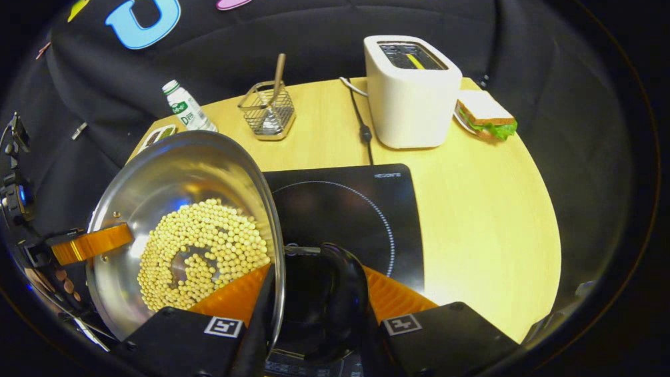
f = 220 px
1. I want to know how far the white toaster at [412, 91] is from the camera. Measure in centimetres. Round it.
25 cm
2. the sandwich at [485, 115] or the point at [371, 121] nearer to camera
The sandwich at [485, 115]
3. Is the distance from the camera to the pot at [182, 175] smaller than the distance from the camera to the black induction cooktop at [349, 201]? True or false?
True
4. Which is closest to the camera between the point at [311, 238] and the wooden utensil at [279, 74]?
The point at [311, 238]
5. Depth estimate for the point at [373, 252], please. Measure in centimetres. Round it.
23 cm
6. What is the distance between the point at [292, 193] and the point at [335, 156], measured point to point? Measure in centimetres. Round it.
13 cm
